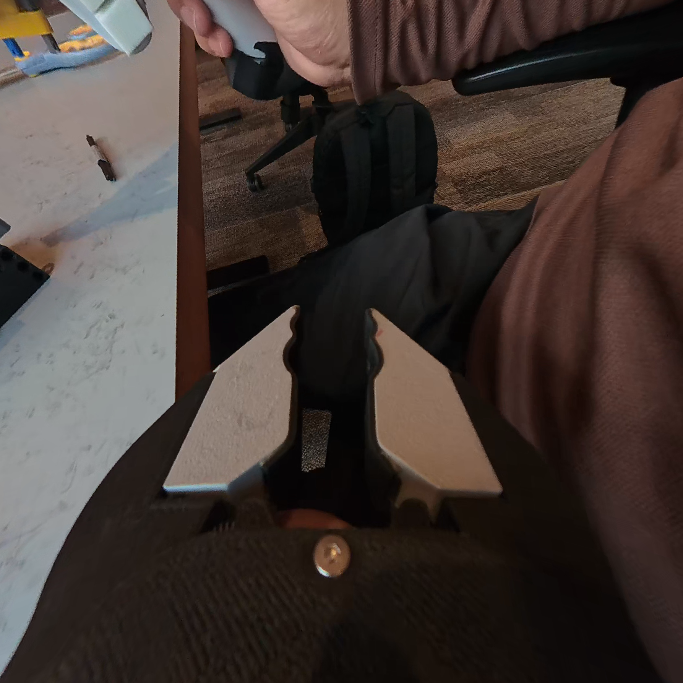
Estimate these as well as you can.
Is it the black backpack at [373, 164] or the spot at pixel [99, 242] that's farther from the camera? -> black backpack at [373, 164]
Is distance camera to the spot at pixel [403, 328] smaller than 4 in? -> nope
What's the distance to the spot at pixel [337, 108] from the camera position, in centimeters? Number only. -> 101.1
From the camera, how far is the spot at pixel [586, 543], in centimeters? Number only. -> 5.6
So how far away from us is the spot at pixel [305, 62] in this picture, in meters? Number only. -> 0.200
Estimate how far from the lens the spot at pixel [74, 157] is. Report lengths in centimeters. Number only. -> 23.3
